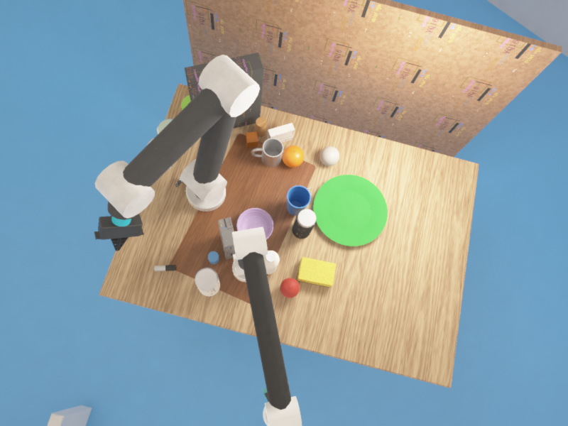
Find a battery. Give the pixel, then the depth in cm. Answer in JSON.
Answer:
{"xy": [165, 268], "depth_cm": 143.0}

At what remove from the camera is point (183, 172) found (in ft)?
4.563

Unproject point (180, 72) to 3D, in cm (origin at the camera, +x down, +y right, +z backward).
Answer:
(-81.8, -60.0, -272.4)

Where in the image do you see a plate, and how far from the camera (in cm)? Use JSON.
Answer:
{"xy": [350, 210], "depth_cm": 155.5}

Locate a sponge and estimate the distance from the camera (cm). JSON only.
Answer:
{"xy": [316, 272], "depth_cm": 144.8}

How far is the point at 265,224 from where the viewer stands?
59.52 inches

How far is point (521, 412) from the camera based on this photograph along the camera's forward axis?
2.310 m

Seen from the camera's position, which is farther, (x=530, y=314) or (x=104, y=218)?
(x=530, y=314)

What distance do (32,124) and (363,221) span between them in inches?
77.78

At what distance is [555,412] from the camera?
2.324m

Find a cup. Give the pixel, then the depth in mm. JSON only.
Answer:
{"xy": [297, 199], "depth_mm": 1532}

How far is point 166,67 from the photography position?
8.944 feet

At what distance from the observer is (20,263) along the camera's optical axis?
231.9 centimetres

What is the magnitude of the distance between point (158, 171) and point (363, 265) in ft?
2.385

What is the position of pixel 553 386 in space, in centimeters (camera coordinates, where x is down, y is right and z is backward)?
(87.3, 135.6, -236.1)

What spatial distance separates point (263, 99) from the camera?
6.299ft

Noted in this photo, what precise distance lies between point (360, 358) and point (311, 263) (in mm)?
319

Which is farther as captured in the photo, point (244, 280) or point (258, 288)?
point (244, 280)

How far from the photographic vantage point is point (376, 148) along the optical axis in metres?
1.638

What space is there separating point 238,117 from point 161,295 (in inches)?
24.49
